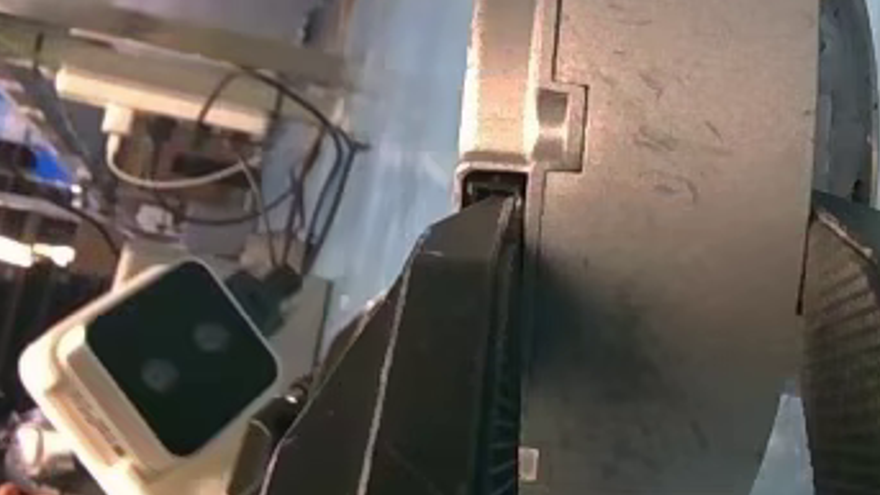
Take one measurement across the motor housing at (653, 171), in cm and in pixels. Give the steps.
True size ≈ 4.2 cm
Endpoints: (461, 156), (870, 189)
Size in the image = √((870 − 461)² + (189 − 156)²) = 410 px
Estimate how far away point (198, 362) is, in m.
0.249
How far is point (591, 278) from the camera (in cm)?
9.0
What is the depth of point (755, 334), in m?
0.090
